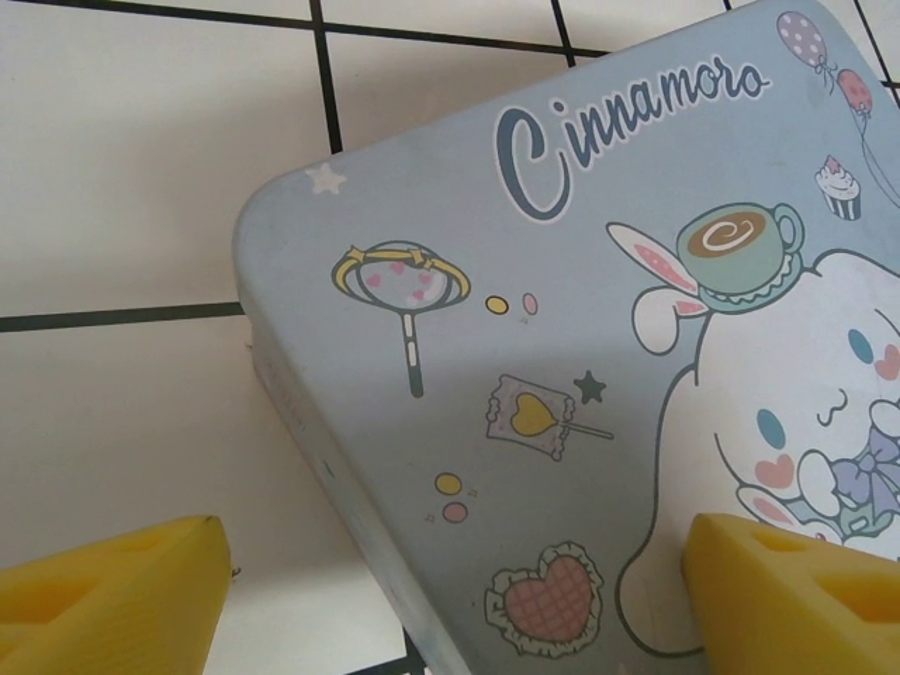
Does the pastel tin box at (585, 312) appear on the right-hand side relative to the gripper? yes
What move in the plane perpendicular to the gripper's axis makes the tool tip face the bare white tile at (145, 125) head-on in cm? Tell me briefly. Roughly 9.0 centimetres left and 5.7 centimetres up.
To point my fingers straight at the pastel tin box, up or down in my image? Answer in a sentence. Nudge it up.
